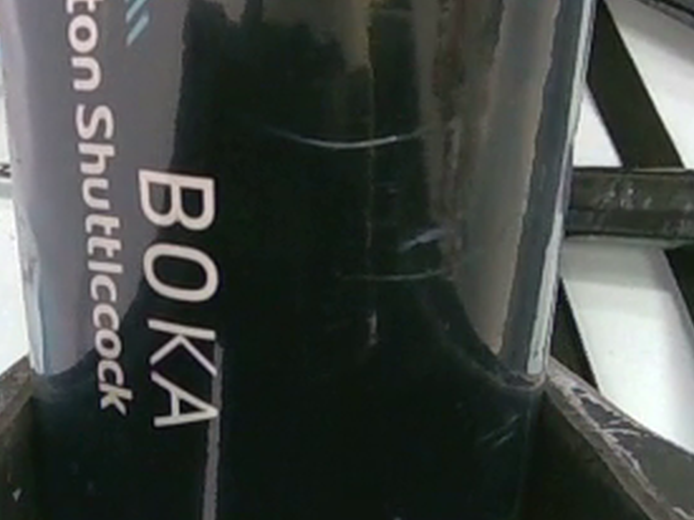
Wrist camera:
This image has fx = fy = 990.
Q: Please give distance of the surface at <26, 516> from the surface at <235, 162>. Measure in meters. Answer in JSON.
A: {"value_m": 0.050}
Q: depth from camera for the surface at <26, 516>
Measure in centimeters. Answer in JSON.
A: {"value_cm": 11.1}
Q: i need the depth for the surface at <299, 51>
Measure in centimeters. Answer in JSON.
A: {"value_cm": 8.9}
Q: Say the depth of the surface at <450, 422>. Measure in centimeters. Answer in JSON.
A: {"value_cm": 10.7}
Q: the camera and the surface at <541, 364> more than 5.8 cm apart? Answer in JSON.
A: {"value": true}
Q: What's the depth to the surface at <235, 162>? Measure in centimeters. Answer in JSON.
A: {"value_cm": 9.3}
